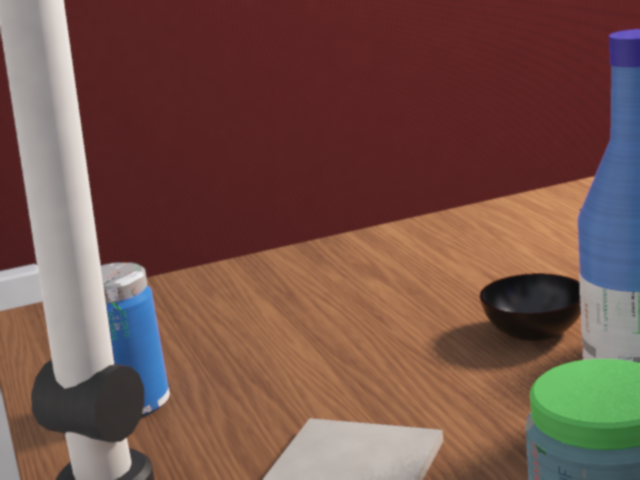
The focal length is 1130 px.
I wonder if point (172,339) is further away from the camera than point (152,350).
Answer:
Yes.
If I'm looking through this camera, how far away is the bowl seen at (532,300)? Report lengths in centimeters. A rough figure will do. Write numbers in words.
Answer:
One hundred four centimetres.
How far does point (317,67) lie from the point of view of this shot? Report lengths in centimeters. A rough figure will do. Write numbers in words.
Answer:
Three hundred fifty-six centimetres.
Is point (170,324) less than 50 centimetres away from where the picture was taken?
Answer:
No.
